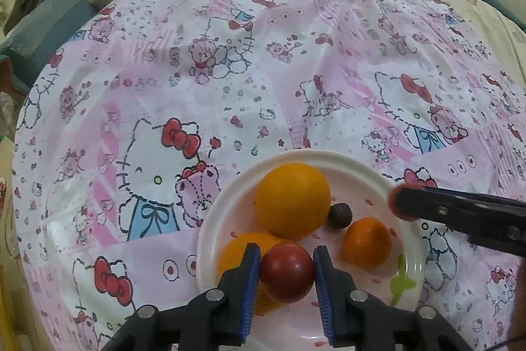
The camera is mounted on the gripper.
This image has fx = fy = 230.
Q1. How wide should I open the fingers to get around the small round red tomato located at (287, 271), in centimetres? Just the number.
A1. 2.6

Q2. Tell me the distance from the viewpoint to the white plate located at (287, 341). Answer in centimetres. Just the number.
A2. 16.3

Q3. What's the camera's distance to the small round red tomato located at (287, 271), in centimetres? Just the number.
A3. 10.4

